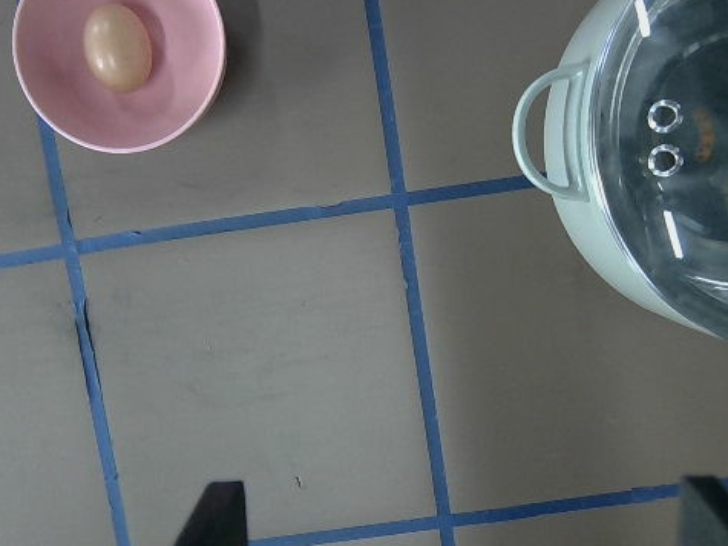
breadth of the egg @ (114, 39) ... 42 millimetres.
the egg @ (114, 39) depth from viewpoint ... 473 millimetres.
